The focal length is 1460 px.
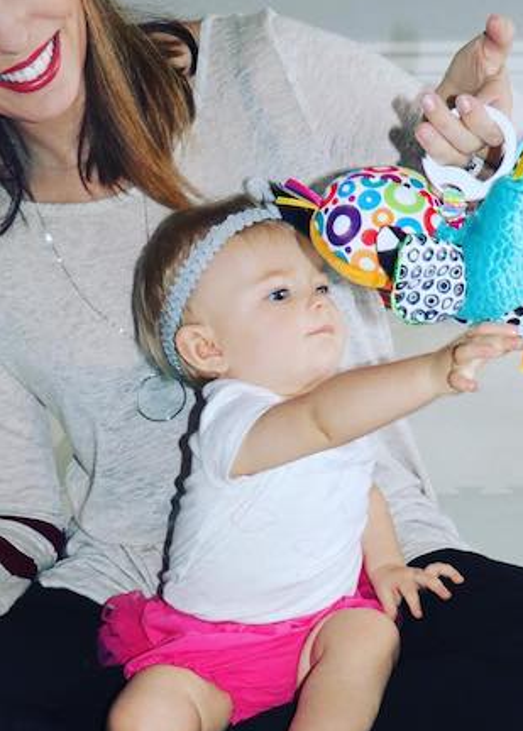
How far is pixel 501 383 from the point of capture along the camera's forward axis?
215cm

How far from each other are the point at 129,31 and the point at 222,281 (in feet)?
0.81

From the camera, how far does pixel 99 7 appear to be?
3.83 ft

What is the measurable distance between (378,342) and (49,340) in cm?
28

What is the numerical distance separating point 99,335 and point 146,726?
1.14 ft

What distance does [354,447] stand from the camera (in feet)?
3.69

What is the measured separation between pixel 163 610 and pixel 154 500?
13 cm

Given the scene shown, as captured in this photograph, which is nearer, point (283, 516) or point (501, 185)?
point (501, 185)

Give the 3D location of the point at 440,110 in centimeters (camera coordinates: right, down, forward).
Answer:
(12, -17, 96)

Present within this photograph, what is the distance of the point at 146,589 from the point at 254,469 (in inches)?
9.1

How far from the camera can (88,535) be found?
128 cm

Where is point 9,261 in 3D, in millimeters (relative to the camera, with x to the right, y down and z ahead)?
(-219, -91, 1267)

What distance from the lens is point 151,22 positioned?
4.21 ft

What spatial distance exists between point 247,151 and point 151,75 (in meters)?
0.10

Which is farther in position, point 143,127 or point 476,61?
point 143,127

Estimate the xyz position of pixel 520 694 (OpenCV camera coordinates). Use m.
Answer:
(0.19, 0.24, 1.08)

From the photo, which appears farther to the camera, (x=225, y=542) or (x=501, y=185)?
(x=225, y=542)

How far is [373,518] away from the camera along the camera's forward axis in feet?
3.96

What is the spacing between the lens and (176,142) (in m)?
1.24

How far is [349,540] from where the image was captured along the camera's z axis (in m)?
1.14

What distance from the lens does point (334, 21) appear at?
3002mm
